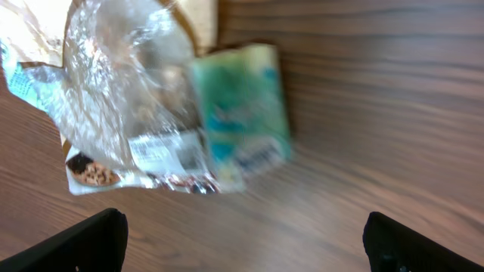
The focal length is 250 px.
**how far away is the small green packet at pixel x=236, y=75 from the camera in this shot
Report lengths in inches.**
5.4

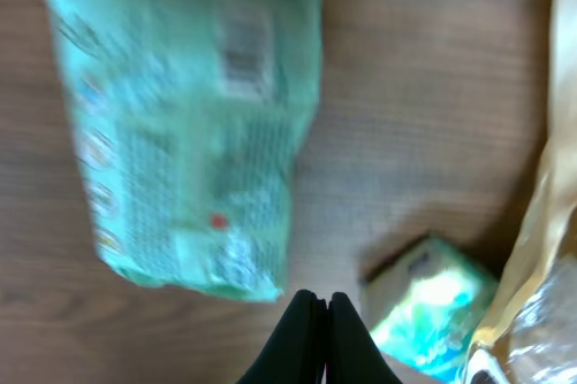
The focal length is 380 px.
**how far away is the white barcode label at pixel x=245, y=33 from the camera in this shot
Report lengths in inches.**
4.4

